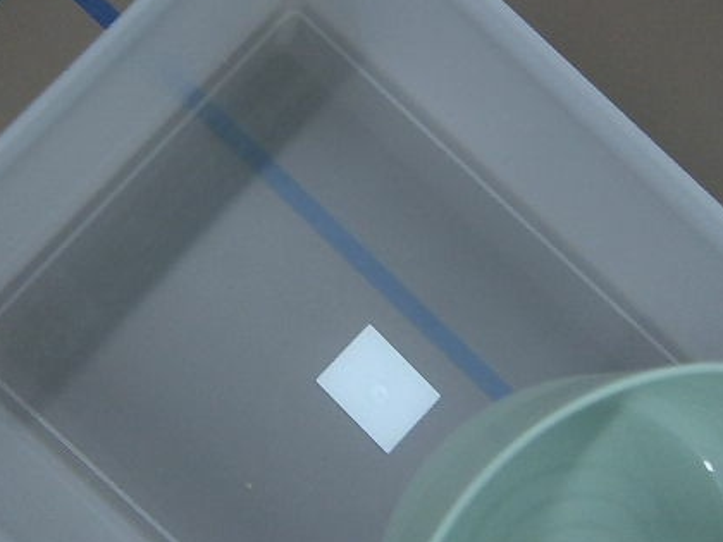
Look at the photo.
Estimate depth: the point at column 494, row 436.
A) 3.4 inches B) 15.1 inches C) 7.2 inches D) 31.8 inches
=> C
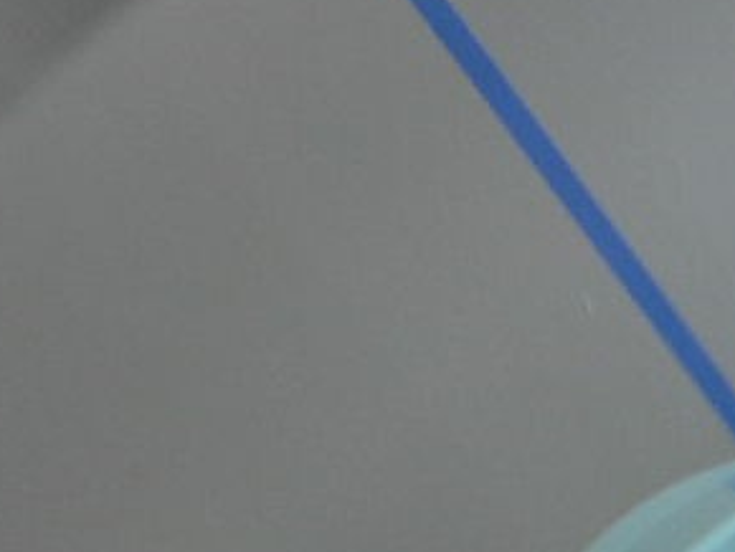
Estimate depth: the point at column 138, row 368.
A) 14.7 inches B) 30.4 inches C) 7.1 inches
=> A
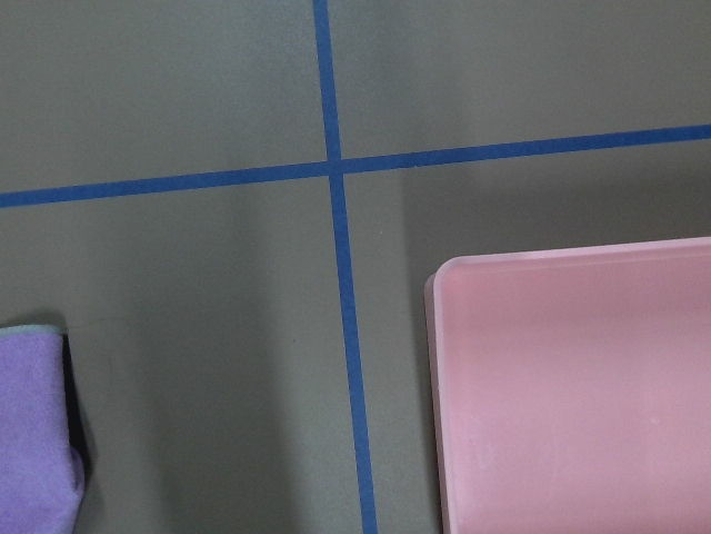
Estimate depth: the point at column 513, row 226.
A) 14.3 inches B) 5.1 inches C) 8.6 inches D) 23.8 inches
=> A
